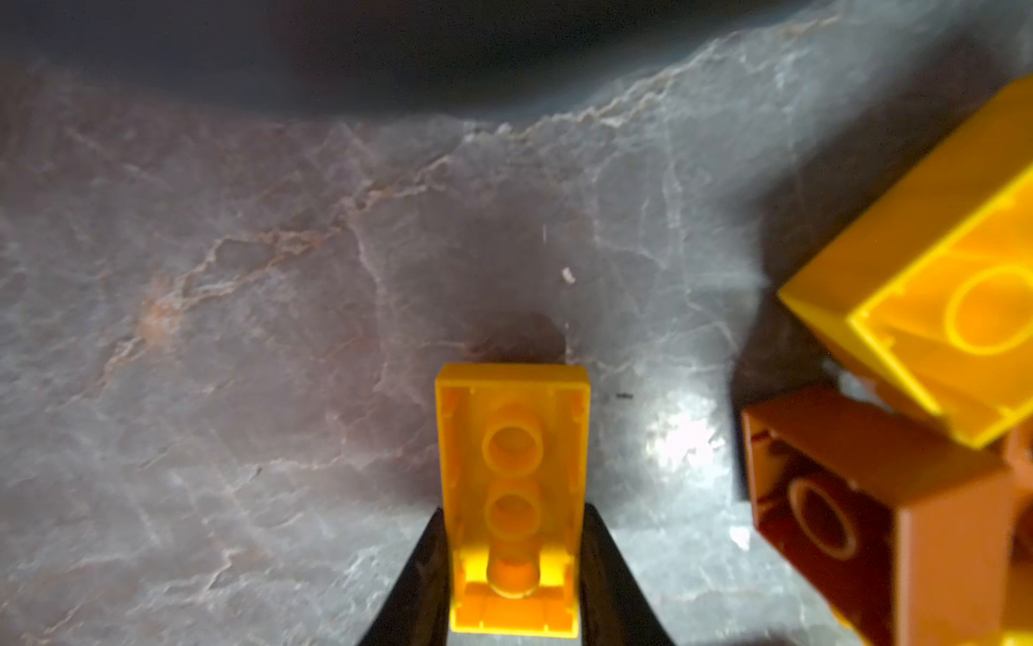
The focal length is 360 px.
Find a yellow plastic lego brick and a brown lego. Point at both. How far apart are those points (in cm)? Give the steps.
Yellow plastic lego brick: pixel (511, 411), depth ≈ 7.6 cm
Brown lego: pixel (905, 588), depth ≈ 5.5 cm
Offset across the image ≈ 6.3 cm
Depth offset = 7.6 - 5.5 = 2.1 cm
Straight-line distance = sqrt(offset across the image^2 + depth offset^2) = sqrt(6.3^2 + 2.1^2) = 6.6 cm
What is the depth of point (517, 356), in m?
0.09
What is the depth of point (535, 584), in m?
0.08
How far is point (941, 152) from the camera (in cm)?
6.6
